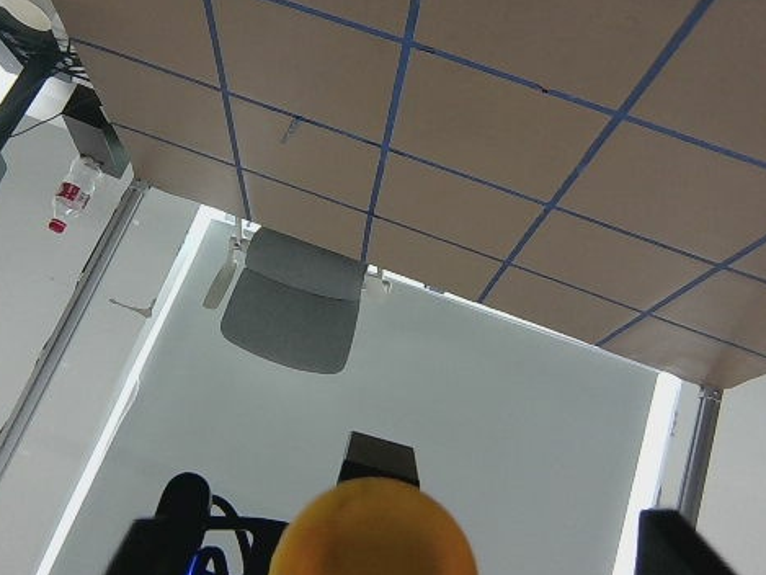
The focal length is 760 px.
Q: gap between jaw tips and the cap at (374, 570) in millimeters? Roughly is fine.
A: The fingertips are 25 millimeters from the cap at (374, 570).
